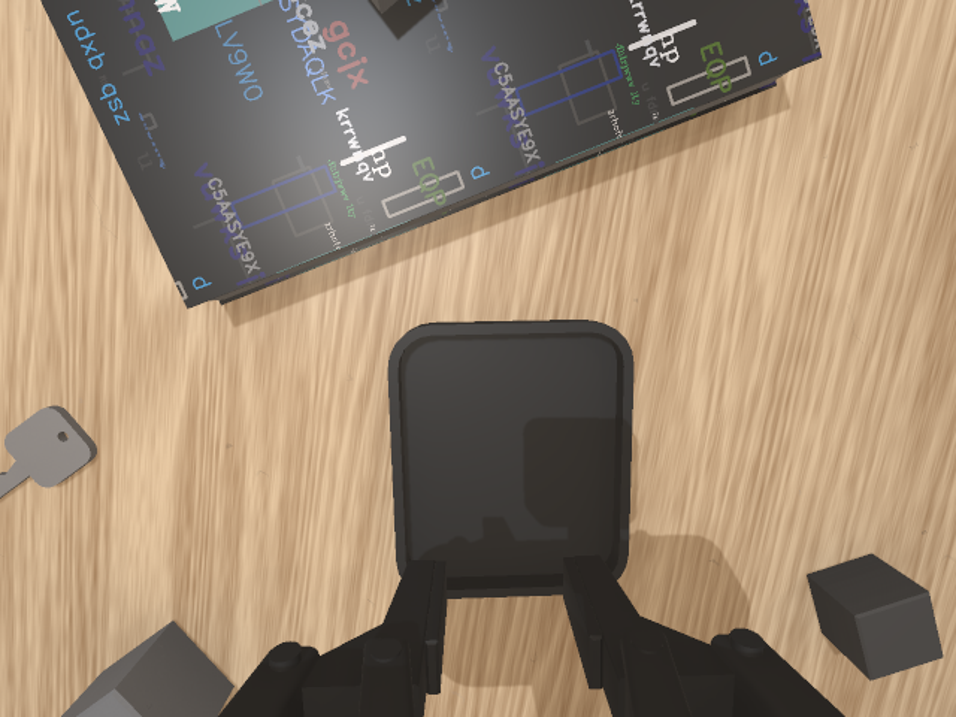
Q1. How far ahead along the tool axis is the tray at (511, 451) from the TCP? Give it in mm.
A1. roughly 95 millimeters

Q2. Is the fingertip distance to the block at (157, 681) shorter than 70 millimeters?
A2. no

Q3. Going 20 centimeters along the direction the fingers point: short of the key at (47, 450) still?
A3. no

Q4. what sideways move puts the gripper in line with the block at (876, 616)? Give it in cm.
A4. right by 14.2 centimeters

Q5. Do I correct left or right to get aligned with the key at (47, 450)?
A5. left

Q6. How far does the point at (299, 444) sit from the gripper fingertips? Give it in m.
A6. roughly 0.122 meters

